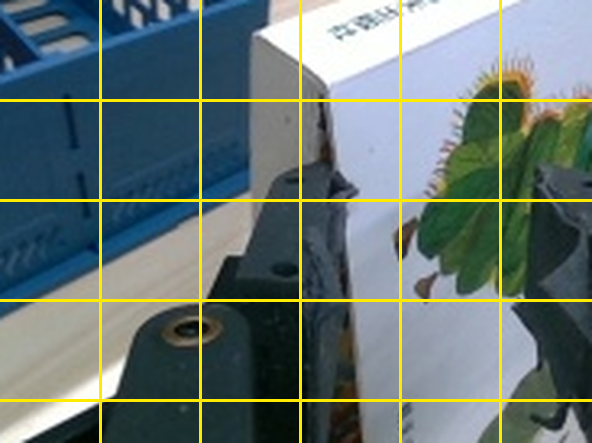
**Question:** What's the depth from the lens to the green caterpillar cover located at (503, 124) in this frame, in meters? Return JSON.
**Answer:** {"value_m": 0.111}

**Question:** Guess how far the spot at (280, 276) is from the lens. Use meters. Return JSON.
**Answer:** {"value_m": 0.071}

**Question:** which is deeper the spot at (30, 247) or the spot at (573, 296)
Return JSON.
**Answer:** {"value": "spot at (30, 247)"}

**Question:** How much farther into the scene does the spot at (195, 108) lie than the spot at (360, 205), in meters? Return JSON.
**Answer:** {"value_m": 0.187}

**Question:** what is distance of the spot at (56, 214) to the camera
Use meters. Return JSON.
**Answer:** {"value_m": 0.269}

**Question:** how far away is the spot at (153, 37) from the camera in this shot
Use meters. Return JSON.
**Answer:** {"value_m": 0.244}

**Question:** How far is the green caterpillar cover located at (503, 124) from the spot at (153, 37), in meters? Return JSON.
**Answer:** {"value_m": 0.163}

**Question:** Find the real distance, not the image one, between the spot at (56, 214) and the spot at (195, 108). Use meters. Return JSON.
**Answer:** {"value_m": 0.065}

